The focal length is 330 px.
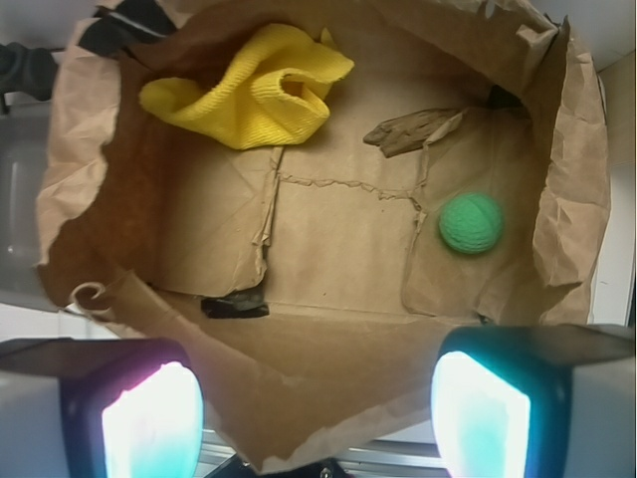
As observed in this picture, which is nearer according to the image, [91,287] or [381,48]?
[91,287]

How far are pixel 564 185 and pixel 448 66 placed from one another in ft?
0.436

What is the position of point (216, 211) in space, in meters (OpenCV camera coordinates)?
(-0.064, -0.024, 0.246)

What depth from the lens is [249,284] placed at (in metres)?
0.239

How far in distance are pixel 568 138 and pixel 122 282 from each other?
190 millimetres

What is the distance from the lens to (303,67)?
199 millimetres

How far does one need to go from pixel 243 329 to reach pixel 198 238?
7.7 centimetres

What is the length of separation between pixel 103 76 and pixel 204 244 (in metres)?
0.134

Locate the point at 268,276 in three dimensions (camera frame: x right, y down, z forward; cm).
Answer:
(-2.6, 2.4, 24.6)

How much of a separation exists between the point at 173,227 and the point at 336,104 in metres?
0.153

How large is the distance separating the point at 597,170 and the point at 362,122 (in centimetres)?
15.0

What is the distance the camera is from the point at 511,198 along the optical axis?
0.218 m

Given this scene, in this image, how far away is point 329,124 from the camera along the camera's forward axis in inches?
9.45

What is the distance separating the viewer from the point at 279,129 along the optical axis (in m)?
0.226

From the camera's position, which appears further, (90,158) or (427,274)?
(427,274)

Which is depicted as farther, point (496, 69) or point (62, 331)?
point (62, 331)

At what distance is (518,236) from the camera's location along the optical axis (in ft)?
0.706

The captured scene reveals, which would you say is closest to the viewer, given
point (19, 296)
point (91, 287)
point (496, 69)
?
point (91, 287)

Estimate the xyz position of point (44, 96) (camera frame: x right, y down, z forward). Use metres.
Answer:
(-0.225, -0.129, 0.264)

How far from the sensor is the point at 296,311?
0.802ft

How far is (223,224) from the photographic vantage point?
0.245 metres

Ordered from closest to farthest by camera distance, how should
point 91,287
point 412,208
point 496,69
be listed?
1. point 91,287
2. point 496,69
3. point 412,208

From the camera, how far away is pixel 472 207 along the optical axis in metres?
0.207
